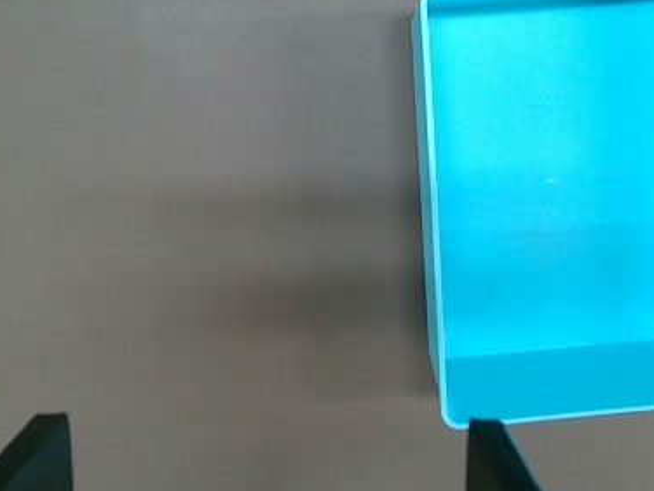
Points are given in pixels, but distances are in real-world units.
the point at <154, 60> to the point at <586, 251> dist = 39.7 cm.
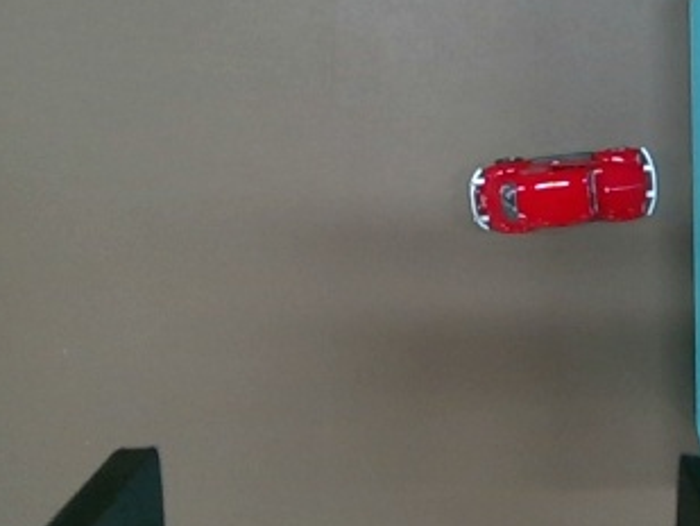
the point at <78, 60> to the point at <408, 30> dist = 21.5 cm.
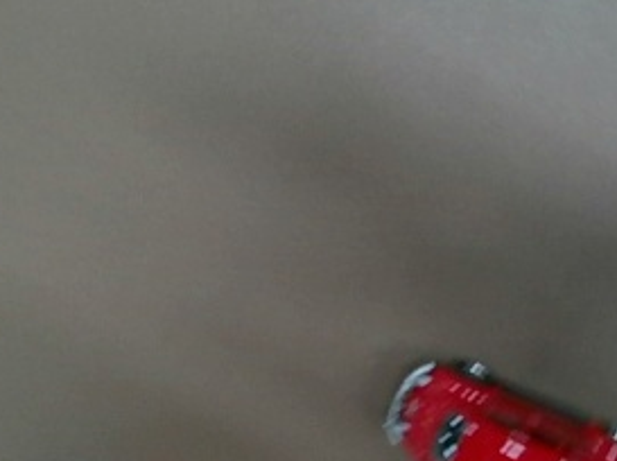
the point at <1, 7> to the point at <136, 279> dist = 12.4 cm.
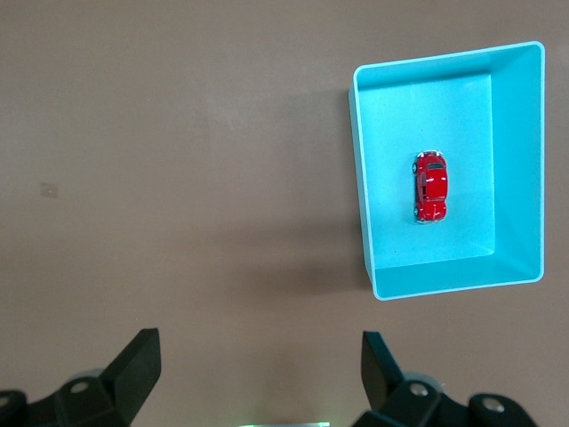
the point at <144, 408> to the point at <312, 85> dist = 65.3 cm.
